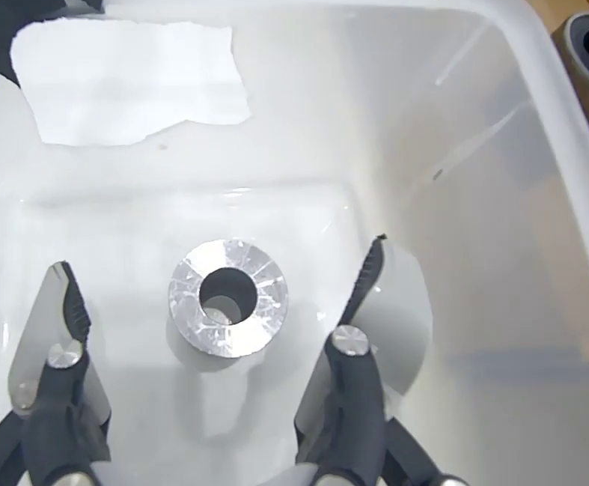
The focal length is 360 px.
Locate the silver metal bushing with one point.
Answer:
(227, 312)

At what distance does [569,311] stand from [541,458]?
39mm

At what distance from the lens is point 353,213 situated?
0.187 meters

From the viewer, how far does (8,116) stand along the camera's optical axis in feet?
0.357

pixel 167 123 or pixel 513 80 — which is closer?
pixel 513 80

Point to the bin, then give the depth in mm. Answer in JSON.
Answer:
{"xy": [576, 122], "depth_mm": 98}

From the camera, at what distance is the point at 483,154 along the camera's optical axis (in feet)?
0.386

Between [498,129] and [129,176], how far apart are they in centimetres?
14.1

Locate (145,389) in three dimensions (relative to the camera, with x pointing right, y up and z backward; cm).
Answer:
(-6.3, -6.2, -14.1)

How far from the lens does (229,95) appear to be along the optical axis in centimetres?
12.3

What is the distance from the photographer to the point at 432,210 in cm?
14.1

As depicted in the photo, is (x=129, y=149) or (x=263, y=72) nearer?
(x=263, y=72)

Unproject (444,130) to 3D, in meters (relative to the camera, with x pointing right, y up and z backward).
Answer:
(0.049, 0.038, -0.132)

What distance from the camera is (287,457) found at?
146mm

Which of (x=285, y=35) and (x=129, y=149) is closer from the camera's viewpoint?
(x=285, y=35)

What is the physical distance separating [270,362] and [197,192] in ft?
0.287

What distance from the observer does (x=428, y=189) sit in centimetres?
14.2

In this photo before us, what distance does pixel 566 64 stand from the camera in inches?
5.98

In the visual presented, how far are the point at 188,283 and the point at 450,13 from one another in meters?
0.110
